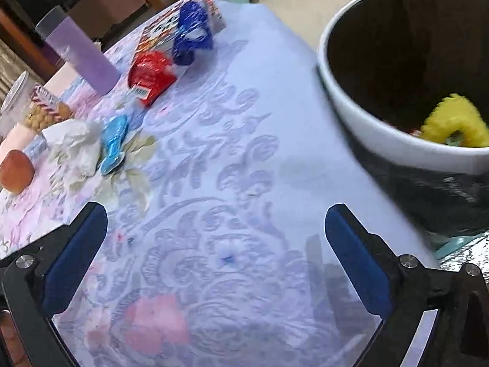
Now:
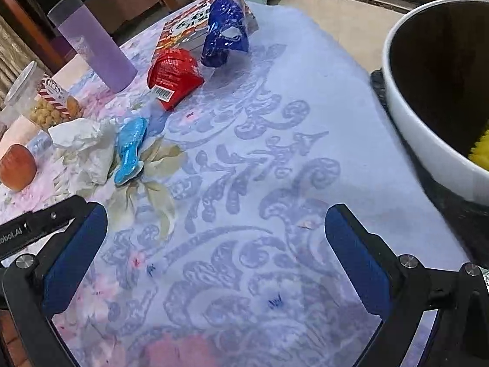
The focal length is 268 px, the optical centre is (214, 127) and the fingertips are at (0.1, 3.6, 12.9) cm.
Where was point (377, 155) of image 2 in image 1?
[312, 129]
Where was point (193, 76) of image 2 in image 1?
[166, 75]
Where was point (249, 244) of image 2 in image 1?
[208, 212]
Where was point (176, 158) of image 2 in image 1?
[151, 146]
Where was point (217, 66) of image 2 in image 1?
[188, 64]
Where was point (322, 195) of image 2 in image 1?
[265, 166]
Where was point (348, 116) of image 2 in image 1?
[290, 98]
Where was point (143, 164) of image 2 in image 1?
[124, 154]
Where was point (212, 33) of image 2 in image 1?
[180, 35]
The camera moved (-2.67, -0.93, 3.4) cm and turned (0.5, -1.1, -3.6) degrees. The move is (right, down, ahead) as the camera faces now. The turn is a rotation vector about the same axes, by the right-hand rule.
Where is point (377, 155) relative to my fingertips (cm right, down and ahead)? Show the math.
Match in image 1: (312, 129)
Lens distortion: too large to triangulate
Depth by eye ~ 13.3 cm
Right of the camera ~ 9.4 cm
Down from the camera ~ 1.6 cm
Offset = (right, down, depth) - fingertips = (9.4, 1.6, 13.3) - (0.1, 3.6, 12.9) = (9.3, -2.0, 0.4) cm
Between the fingers? no
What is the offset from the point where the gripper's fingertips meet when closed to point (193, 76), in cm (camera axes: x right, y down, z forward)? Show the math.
Match in image 1: (166, 75)
Lens distortion: too large to triangulate
Depth by eye ~ 31.0 cm
Right of the camera = (x - centre x) * depth / focal length = (193 - 214) * 31.0 / 268 = -2.4 cm
Down from the camera = (y - centre y) * depth / focal length = (76 - 127) * 31.0 / 268 = -5.9 cm
Offset = (right, down, depth) - fingertips = (-2.4, -5.9, 31.0) - (0.1, 3.6, 12.9) = (-2.5, -9.5, 18.1) cm
Between the fingers? no
